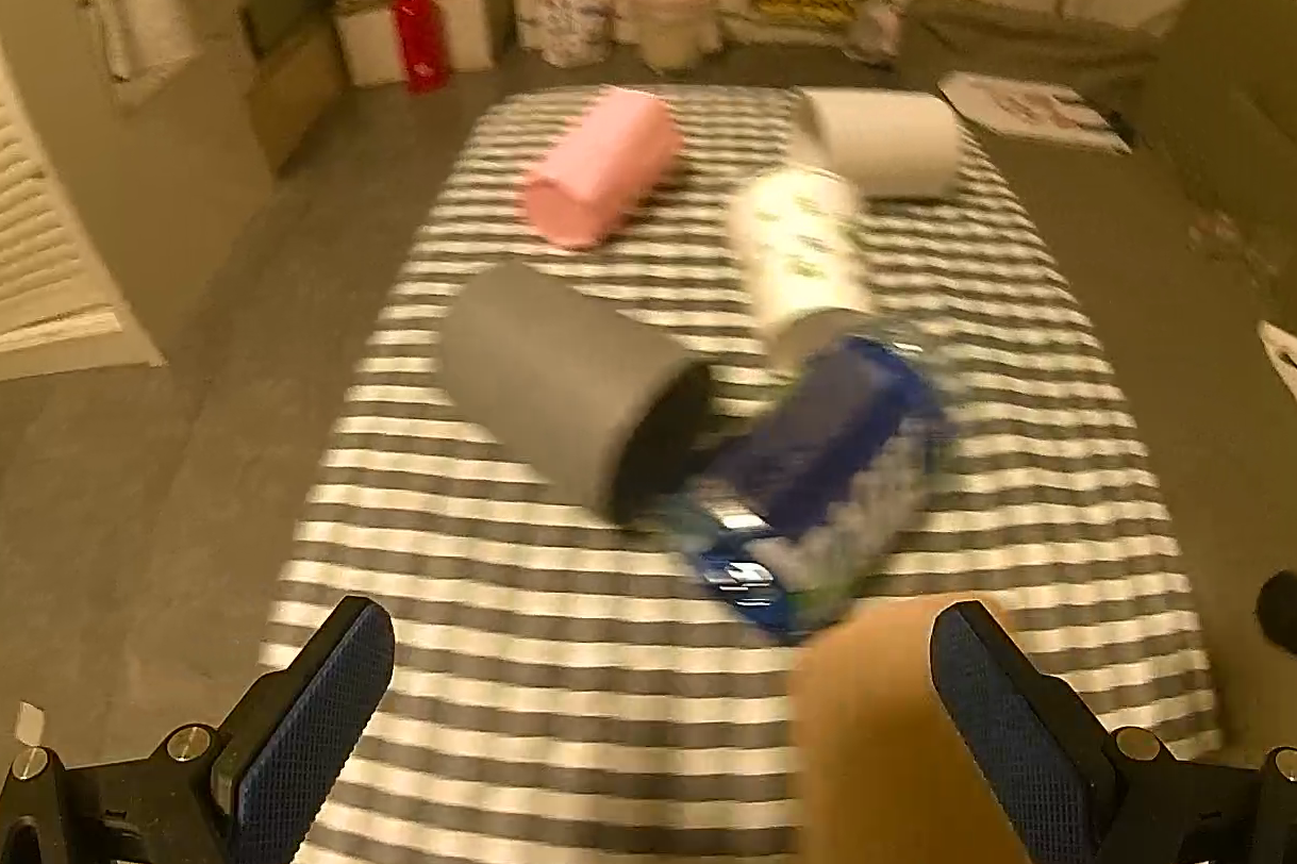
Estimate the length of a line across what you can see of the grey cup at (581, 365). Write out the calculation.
Real size: about 6.2 cm
Opposite edges: (525, 463), (613, 310)
Size in pixels = sqrt((613 - 525)^2 + (463 - 310)^2) = 177 px
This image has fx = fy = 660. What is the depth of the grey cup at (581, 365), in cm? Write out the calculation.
Depth = focal length * real size / size in pixels = 660 * 6.2 / 177 = 23.1 cm
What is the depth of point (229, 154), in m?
1.149
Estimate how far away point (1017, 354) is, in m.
0.305
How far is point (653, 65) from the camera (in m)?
1.631
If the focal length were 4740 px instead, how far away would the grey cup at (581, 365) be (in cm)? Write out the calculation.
Depth = focal length * real size / size in pixels = 4740 * 6.2 / 177 = 166.0 cm
